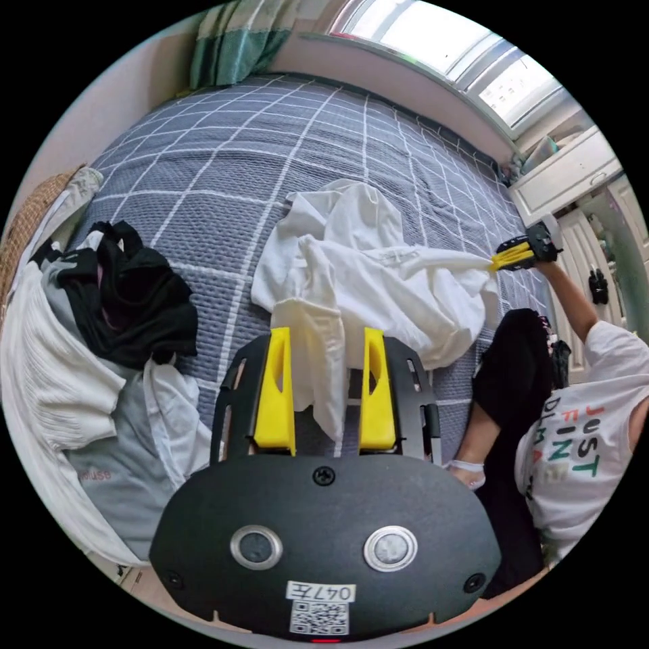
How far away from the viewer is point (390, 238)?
0.349 m

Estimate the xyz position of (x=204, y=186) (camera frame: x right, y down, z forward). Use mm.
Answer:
(-257, -300, 280)

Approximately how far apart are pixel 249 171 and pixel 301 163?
0.420 ft

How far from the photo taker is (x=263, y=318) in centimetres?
27.9

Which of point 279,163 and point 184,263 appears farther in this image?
point 279,163

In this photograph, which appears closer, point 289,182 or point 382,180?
point 289,182

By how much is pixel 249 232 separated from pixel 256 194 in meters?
0.104

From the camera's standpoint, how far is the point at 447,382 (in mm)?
377

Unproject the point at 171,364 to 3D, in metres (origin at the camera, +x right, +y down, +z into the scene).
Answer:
(-0.211, 0.047, 0.205)

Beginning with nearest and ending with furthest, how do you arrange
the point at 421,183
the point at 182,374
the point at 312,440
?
the point at 182,374 < the point at 312,440 < the point at 421,183

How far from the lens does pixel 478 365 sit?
42.4 cm

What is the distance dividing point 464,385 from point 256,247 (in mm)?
557

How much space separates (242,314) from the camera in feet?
0.883

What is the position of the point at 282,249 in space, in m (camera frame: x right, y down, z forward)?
(-0.074, -0.136, 0.301)

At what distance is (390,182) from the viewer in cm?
43.3

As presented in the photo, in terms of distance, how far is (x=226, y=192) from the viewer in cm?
29.3

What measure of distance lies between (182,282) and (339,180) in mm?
365

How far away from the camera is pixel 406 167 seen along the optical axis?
493mm

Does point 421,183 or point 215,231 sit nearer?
point 215,231

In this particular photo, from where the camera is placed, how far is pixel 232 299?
26.7 centimetres

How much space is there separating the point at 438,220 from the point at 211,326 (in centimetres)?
66.6

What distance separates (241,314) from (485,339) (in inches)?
24.62

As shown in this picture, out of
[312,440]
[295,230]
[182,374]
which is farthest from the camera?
[295,230]
